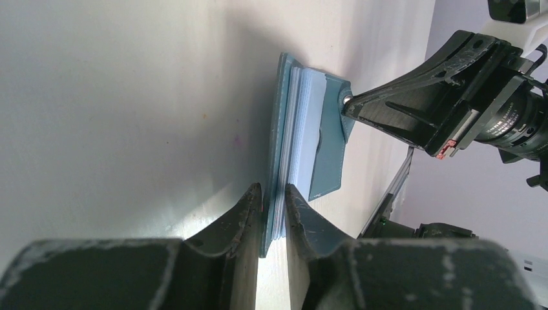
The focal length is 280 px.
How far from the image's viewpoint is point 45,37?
7.6cm

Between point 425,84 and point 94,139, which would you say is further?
point 425,84

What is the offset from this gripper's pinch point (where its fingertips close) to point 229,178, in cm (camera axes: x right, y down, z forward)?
(-2.4, -0.5, 0.4)

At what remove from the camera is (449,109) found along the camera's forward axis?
0.755ft

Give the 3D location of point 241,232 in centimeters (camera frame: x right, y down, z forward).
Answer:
(-1.0, 2.3, 8.3)

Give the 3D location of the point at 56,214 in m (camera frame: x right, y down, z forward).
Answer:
(-0.070, 0.019, 0.088)

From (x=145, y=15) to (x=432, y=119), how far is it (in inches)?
9.20

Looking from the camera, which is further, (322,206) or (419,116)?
(322,206)

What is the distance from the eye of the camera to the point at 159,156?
0.114 meters

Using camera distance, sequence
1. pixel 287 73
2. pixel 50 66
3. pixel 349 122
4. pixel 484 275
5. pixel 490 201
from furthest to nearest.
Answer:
pixel 490 201
pixel 349 122
pixel 287 73
pixel 50 66
pixel 484 275

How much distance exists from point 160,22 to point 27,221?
7.9 centimetres

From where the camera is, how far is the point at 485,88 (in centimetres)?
21.6

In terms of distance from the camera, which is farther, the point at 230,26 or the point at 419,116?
the point at 419,116

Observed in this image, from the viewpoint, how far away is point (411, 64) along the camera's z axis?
0.479 m

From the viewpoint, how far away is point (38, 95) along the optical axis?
78 millimetres

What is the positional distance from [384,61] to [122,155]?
32.9 centimetres

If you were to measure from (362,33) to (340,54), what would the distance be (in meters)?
0.052

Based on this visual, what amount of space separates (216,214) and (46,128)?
88 millimetres

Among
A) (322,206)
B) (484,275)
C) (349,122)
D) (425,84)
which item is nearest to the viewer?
(484,275)

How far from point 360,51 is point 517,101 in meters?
0.137

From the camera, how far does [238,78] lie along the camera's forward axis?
0.464 ft

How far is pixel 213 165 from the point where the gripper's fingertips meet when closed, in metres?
0.034

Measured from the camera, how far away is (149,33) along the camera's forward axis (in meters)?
0.099

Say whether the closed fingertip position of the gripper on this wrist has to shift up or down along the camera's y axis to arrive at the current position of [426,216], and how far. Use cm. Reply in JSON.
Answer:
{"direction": "down", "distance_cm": 15.1}

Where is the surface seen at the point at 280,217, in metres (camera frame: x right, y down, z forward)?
(0.003, 0.035, 0.157)

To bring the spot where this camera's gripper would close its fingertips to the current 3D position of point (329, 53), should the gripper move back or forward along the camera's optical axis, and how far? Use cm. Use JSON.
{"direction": "forward", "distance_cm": 6.9}

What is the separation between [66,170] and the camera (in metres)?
0.088
